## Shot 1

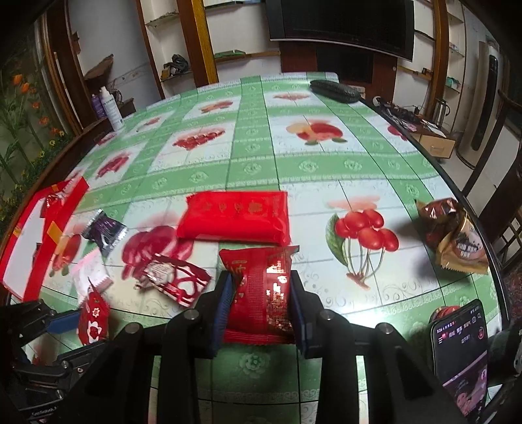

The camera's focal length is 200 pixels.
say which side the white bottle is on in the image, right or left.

left

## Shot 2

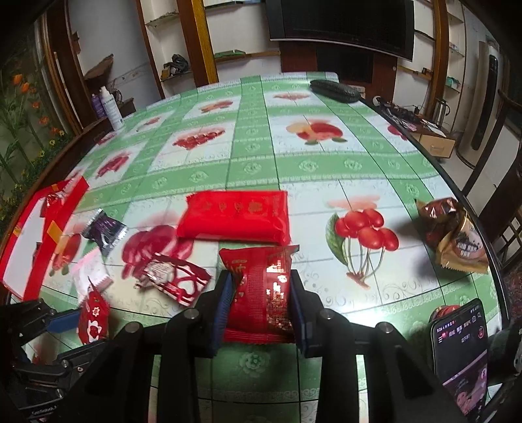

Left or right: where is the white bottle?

left

